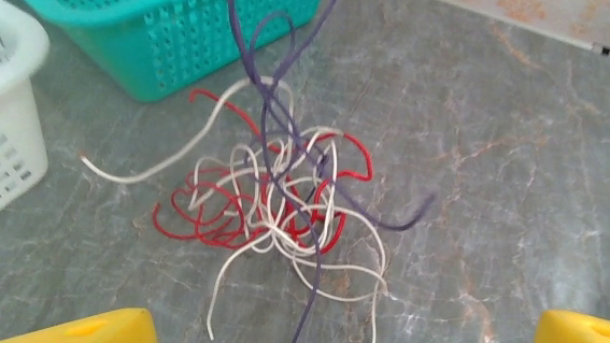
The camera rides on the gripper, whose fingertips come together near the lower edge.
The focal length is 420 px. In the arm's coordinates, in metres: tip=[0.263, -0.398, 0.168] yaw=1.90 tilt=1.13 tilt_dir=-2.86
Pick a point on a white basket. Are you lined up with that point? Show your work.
White basket: pixel (23, 34)
Where the gripper would land if lowered straight down: below the picture
Error right in the picture ≈ -0.165 m
Error up in the picture ≈ 0.162 m
Picture right, in the arm's axes = (cos(yaw), sin(yaw)) = (cos(1.90), sin(1.90)) = (-0.323, 0.946)
Picture up, in the arm's axes = (-sin(yaw), cos(yaw)) = (-0.946, -0.323)
Move = error right · picture right + error up · picture up = -0.165 · (-0.323, 0.946) + 0.162 · (-0.946, -0.323) = (-0.100, -0.208) m
Goal = tip + move = (0.263, -0.398) + (-0.100, -0.208) = (0.163, -0.606) m
Distance to move = √((-0.100)² + (-0.208)²) = 0.231 m
Lined up (within 0.02 m)? 0.231 ≥ 0.02, so no
